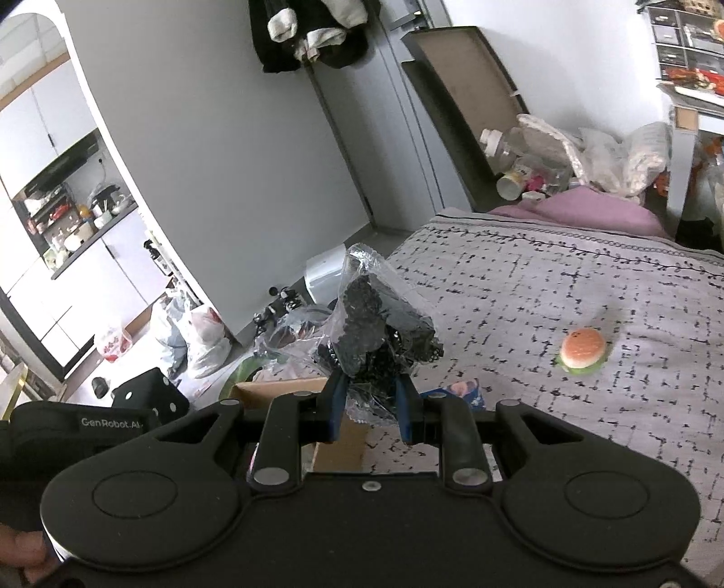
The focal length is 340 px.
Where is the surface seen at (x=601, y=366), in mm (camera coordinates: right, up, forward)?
(260, -78, 314)

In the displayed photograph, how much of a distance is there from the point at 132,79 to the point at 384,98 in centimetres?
99.8

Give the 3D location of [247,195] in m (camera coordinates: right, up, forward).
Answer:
(-0.515, 0.424, 1.292)

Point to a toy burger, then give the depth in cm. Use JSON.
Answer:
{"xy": [582, 350], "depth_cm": 31.3}

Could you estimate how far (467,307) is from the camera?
473mm

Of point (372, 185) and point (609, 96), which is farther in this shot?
point (372, 185)

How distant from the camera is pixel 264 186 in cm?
133.6

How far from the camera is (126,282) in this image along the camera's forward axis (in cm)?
194.7

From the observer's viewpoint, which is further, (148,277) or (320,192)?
(148,277)

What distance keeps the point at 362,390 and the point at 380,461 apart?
0.259m

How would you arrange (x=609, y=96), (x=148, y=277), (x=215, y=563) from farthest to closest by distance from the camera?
(x=148, y=277) > (x=609, y=96) > (x=215, y=563)

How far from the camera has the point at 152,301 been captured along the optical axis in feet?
6.922

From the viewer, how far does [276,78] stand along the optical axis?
3.947ft

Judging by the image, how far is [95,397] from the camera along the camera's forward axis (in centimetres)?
158.5

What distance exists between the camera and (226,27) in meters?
0.952

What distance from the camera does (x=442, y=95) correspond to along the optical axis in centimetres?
64.9

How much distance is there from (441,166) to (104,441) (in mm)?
1327

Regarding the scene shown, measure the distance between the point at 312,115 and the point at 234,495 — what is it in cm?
161.7
